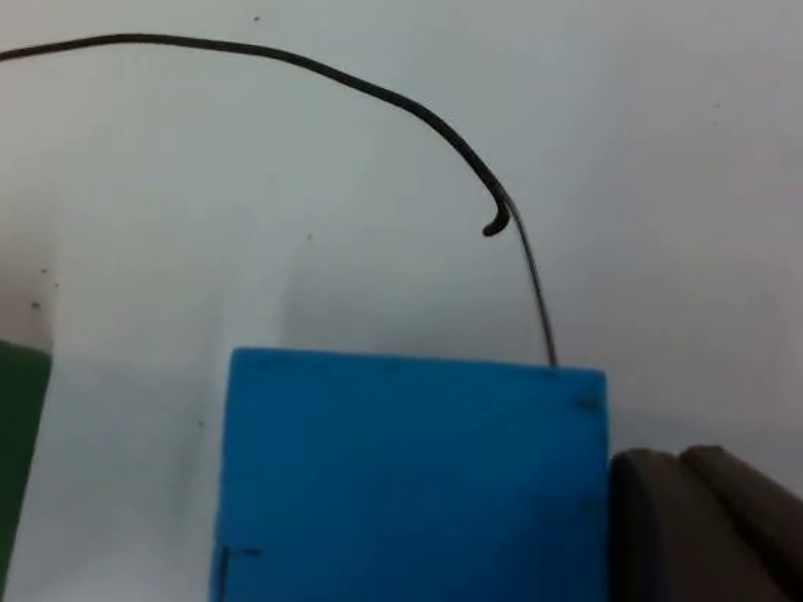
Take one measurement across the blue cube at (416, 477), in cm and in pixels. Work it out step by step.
Real size ~ 4.5 cm
Endpoints: (222, 475), (606, 479)
Size in the image = sqrt((606 - 222)**2 + (479 - 475)**2) = 384 px
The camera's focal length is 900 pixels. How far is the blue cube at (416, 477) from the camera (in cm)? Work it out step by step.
Depth = focal length * real size / size in the image = 900 * 4.5 / 384 = 10.5 cm
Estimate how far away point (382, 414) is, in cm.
11.0
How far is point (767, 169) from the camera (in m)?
0.172
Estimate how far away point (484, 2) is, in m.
0.188
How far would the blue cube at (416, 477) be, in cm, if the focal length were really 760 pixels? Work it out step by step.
Depth = focal length * real size / size in the image = 760 * 4.5 / 384 = 8.9 cm
